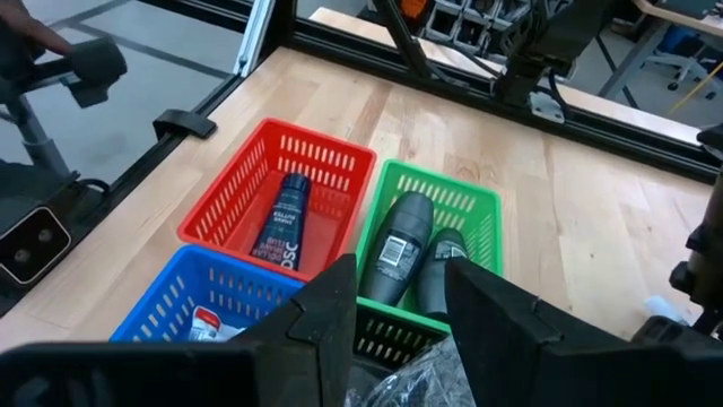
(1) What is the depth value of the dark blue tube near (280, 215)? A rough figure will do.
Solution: 0.31 meters
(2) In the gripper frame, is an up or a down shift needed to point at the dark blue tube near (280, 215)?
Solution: Down
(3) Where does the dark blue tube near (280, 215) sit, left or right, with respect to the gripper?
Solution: Left
